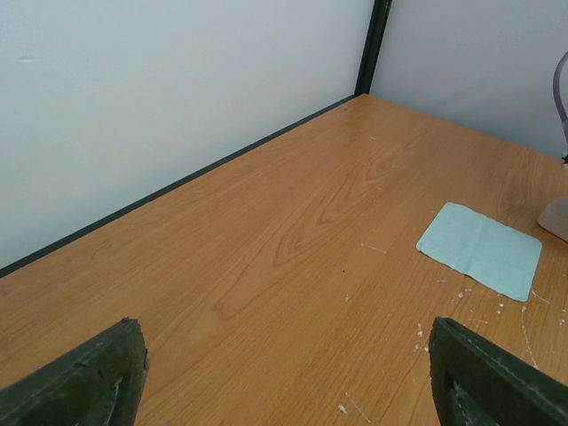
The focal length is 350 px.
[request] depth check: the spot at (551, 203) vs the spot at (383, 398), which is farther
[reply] The spot at (551, 203).
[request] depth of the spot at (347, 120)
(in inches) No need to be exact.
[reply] About 29 in.
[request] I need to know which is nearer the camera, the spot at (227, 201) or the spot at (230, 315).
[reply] The spot at (230, 315).
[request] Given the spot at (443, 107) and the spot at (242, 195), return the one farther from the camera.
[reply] The spot at (443, 107).
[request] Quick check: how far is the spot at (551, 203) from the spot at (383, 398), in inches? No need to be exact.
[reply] About 18 in.
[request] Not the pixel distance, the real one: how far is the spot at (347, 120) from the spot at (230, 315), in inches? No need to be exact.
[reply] About 21 in.
